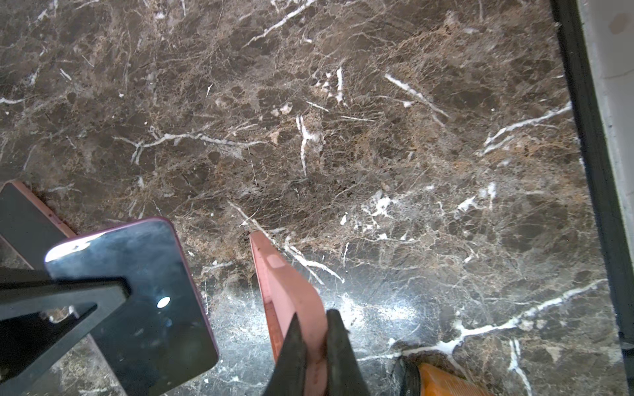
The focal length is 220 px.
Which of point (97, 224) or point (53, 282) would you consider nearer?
point (53, 282)

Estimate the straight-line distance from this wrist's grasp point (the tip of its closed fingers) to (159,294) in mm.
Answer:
143

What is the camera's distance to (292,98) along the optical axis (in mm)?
276

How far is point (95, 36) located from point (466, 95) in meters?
0.507

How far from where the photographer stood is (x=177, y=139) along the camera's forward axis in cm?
29.8

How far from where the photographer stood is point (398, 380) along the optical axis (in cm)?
24.9

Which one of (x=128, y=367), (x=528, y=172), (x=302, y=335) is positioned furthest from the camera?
(x=528, y=172)

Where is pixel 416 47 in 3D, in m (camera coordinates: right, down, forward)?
(0.115, -0.160, 0.255)

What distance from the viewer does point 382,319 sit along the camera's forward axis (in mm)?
253

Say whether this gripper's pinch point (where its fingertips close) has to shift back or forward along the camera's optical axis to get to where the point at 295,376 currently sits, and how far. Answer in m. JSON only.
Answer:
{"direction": "back", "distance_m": 0.033}

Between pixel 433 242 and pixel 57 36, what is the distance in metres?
0.594

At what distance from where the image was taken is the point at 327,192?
0.875ft

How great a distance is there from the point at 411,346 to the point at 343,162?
8.23 inches

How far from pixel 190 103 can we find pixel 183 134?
40 mm

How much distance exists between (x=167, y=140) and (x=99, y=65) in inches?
6.16

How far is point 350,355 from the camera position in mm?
68

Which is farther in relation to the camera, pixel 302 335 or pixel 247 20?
pixel 247 20

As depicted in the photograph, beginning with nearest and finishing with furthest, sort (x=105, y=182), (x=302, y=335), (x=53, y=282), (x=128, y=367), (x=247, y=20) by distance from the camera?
(x=302, y=335)
(x=53, y=282)
(x=128, y=367)
(x=247, y=20)
(x=105, y=182)

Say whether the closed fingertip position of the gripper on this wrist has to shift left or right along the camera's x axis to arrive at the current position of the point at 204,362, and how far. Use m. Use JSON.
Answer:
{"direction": "left", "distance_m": 0.097}

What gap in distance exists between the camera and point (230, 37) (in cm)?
29.1

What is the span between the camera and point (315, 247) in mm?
267

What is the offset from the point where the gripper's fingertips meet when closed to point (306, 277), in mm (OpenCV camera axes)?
(-11, 42, 174)

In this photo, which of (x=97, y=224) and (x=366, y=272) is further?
(x=97, y=224)

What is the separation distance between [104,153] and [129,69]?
118 mm

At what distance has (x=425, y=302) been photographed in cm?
24.7

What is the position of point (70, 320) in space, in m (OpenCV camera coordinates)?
(-0.177, 0.084, 0.159)

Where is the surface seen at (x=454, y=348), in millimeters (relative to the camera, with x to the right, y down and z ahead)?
(150, 156, 241)
